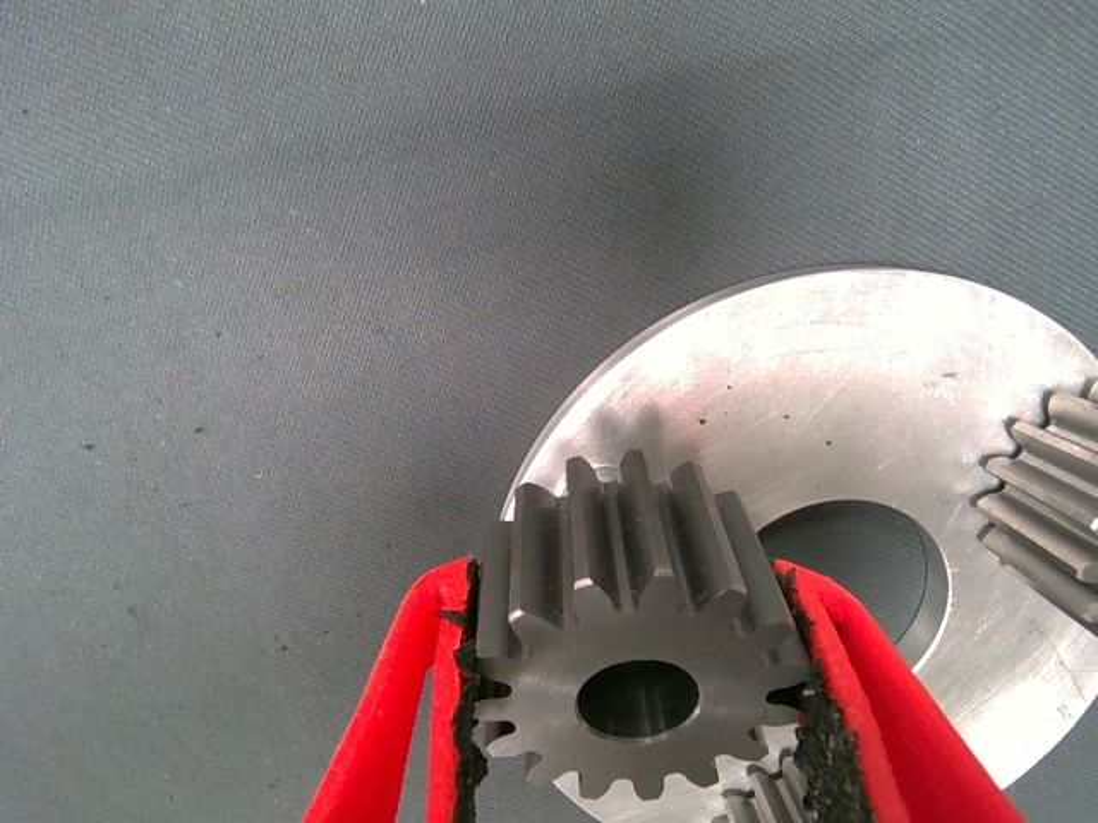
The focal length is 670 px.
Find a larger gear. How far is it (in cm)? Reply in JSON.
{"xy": [639, 642], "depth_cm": 7.7}
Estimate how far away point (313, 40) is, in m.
0.106
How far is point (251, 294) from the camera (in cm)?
11.7
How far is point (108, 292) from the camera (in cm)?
11.5
